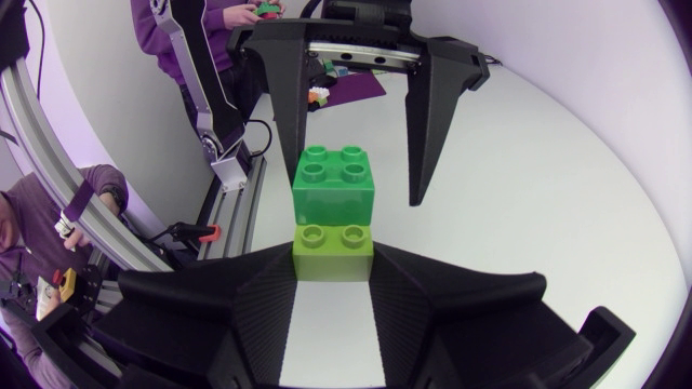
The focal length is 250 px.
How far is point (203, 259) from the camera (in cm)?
32.5
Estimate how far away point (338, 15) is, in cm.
11.1
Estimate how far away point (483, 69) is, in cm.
12.4
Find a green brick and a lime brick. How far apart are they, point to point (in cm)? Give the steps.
Green brick: at (336, 180), depth ~ 10.5 cm
Lime brick: at (332, 247), depth ~ 9.7 cm
Difference in the image plane ~ 2.7 cm
Depth difference = 10.5 - 9.7 = 0.8 cm
Distance = sqrt(difference in the image plane**2 + depth difference**2) = sqrt(2.7**2 + 0.8**2) = 2.8 cm
